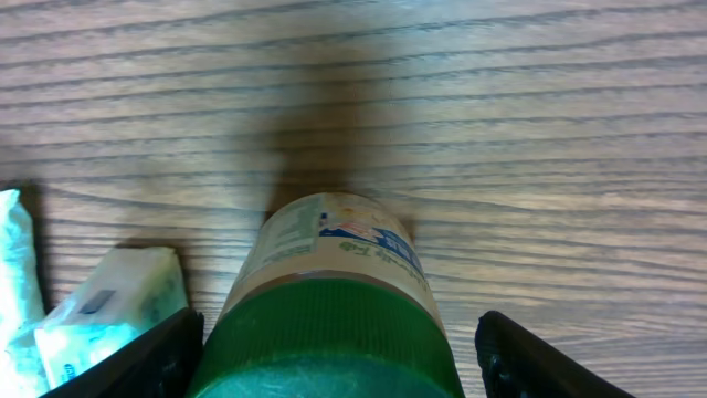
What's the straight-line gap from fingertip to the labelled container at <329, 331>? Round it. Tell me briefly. I estimate 1 in.
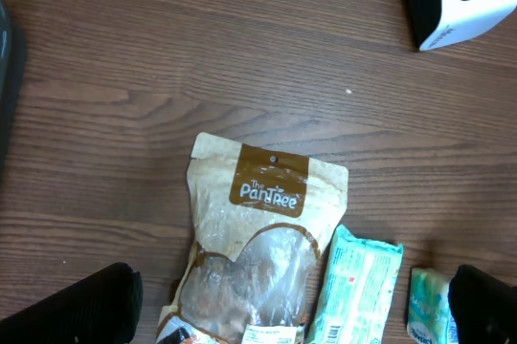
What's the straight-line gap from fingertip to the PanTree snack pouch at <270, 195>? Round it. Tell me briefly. I estimate 8 in.
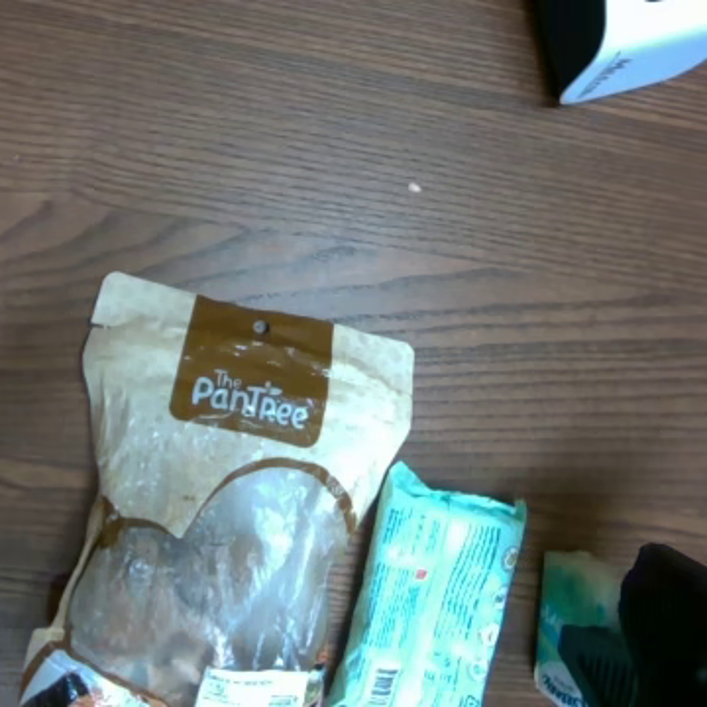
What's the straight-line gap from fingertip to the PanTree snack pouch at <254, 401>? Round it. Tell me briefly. I estimate 8 in.
